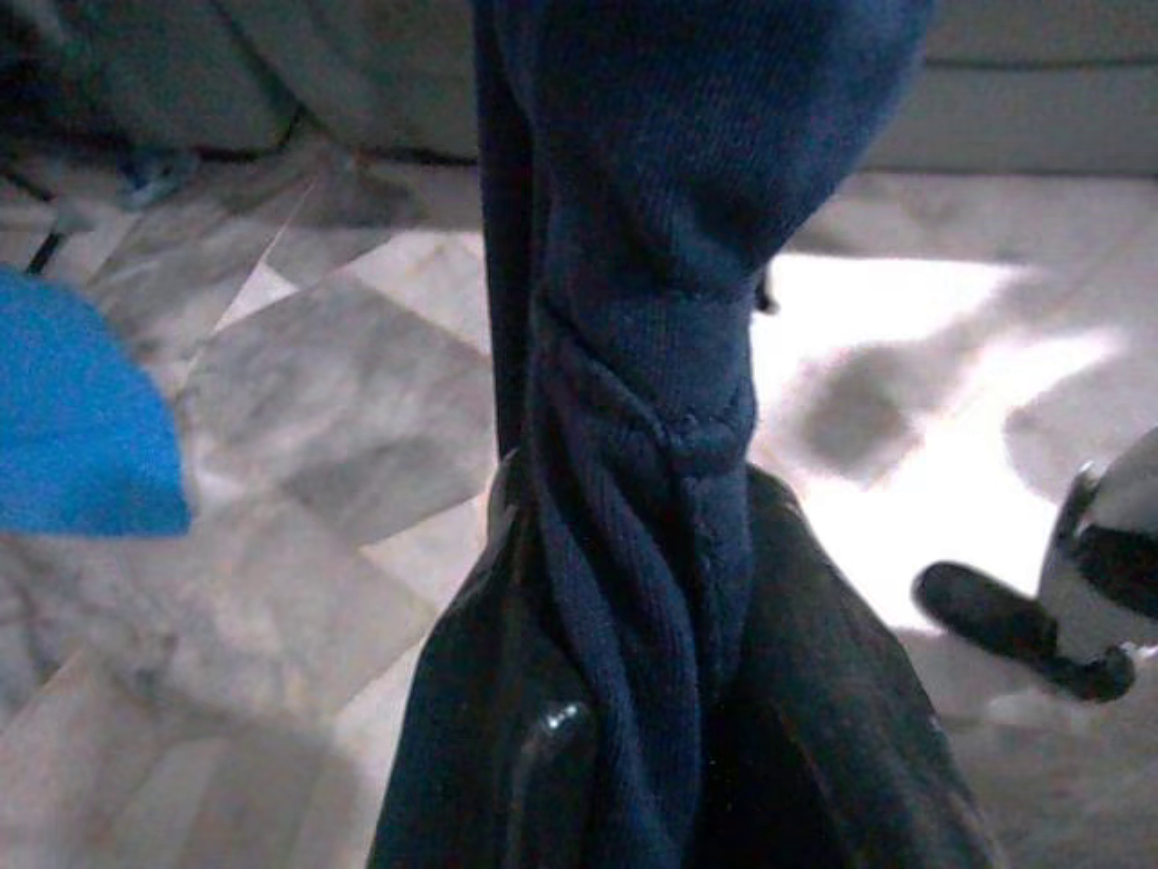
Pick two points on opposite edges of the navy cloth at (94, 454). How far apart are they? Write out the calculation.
Physical size ≈ 28.5 cm
Edge pixels: (94, 312), (94, 534)
Apparent size = 534 − 312 = 222 px
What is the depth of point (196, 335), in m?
1.08
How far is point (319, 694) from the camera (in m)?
0.83
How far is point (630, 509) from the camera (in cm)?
5.9
